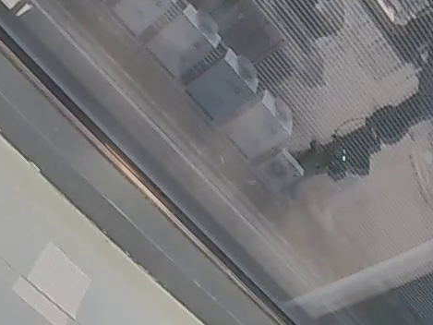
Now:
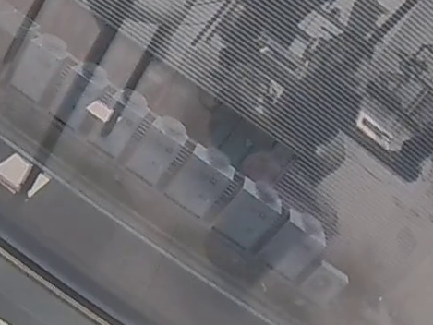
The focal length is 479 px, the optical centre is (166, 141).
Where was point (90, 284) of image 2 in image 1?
[44, 46]
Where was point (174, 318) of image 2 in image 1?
[130, 103]
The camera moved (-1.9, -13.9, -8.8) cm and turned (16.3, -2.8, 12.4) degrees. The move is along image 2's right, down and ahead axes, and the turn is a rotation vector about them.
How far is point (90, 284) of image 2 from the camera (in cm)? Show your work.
Match in image 1: (44, 46)
Lens distortion: too large to triangulate
Depth ~ 74.2 cm
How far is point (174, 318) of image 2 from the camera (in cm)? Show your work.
Match in image 1: (130, 103)
Lens distortion: too large to triangulate
Depth ~ 73.0 cm
